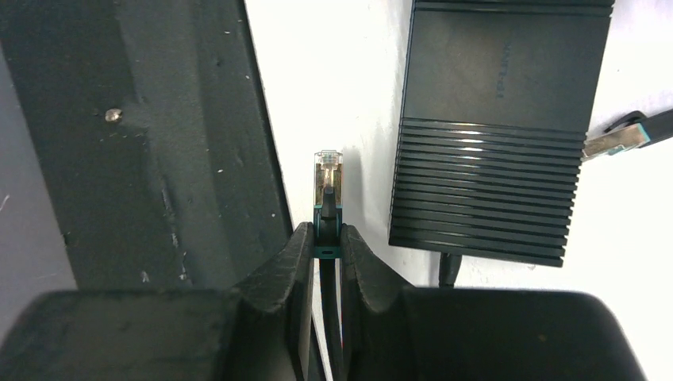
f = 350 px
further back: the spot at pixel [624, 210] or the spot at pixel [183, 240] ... The spot at pixel [183, 240].
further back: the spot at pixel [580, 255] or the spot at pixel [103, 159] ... The spot at pixel [103, 159].
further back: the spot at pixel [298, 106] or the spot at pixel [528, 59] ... The spot at pixel [298, 106].
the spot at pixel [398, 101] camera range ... 15.4 centimeters.
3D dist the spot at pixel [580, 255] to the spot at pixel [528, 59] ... 9.1 centimeters.
